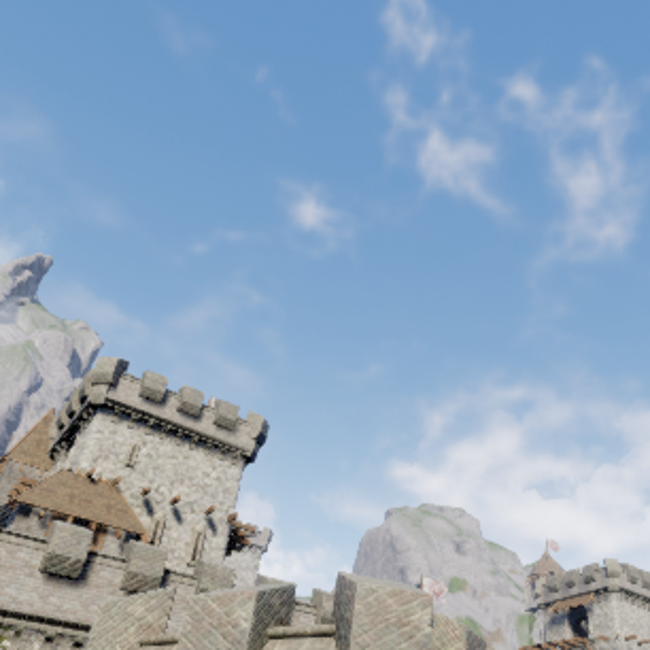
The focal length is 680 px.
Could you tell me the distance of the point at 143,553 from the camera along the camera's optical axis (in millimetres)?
28697

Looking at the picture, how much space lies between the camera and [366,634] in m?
10.0

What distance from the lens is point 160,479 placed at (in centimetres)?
4472

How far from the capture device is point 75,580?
1080 inches

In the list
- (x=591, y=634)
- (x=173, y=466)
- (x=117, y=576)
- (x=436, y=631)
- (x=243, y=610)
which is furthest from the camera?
(x=591, y=634)

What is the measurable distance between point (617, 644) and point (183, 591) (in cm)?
5035

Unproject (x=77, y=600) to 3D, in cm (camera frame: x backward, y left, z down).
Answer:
(-2710, 930, 1087)

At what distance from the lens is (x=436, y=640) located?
12.1 m

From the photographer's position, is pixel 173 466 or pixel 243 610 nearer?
pixel 243 610

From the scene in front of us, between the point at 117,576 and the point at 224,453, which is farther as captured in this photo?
the point at 224,453

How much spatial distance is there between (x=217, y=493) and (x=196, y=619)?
3551 cm

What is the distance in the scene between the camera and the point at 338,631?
1060 centimetres

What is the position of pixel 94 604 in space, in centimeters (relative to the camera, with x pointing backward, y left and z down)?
(-2731, 877, 1116)

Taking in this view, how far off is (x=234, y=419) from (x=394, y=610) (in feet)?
128

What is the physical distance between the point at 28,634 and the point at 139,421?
20.5 meters

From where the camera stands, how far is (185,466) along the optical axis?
4602 centimetres

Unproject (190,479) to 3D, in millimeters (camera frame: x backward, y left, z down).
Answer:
(-45714, 8459, 10524)

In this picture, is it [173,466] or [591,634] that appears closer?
[173,466]

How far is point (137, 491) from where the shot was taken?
43547 millimetres

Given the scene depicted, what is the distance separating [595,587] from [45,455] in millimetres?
52415

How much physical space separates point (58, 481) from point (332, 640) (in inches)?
1318

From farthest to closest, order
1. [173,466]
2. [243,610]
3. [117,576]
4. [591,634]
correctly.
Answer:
[591,634]
[173,466]
[117,576]
[243,610]

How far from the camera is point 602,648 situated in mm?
60775
